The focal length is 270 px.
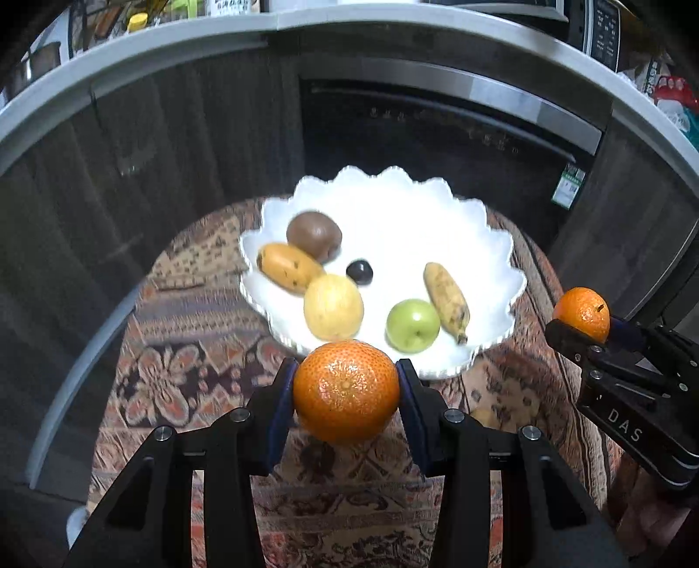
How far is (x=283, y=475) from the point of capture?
17.6 cm

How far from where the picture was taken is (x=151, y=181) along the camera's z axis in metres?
0.311

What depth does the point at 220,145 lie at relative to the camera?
1.321ft

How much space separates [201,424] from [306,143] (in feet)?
1.933

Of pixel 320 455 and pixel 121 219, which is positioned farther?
pixel 121 219

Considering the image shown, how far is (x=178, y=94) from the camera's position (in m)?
0.267

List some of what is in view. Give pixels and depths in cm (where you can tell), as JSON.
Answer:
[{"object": "green apple", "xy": [413, 326], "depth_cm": 21.7}, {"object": "patterned cloth", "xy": [184, 350], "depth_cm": 24.2}, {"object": "kiwi", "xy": [313, 236], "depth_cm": 27.9}, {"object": "dark grape", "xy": [359, 272], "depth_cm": 27.9}, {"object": "yellow round fruit", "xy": [333, 307], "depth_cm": 21.8}, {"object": "grey counter", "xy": [131, 48]}]

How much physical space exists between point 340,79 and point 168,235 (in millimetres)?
435

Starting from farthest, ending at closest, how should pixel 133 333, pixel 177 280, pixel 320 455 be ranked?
pixel 177 280 > pixel 133 333 > pixel 320 455

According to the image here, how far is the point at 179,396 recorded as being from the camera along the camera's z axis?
0.210 meters

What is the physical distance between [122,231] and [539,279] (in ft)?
2.040

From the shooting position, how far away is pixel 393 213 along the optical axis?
0.338m

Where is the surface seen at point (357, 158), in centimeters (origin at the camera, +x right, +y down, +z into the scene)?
(2.6, -29.8, 52.6)

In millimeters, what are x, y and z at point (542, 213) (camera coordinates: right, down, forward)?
(381, -160, 398)

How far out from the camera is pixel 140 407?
0.643 ft

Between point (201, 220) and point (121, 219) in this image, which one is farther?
point (201, 220)

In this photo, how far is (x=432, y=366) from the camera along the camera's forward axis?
8.15 inches

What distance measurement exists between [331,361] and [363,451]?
13.9 cm
